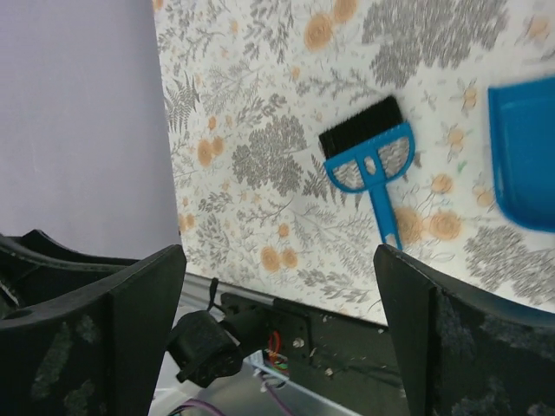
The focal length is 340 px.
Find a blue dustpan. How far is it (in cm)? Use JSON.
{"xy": [521, 107], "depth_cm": 26.1}
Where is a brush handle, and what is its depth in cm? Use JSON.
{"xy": [384, 214], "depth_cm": 35.2}
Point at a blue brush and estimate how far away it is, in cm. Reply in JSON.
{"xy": [375, 139], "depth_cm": 35.2}
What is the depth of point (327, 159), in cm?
39.7
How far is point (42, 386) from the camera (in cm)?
6.4
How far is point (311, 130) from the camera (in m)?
0.41
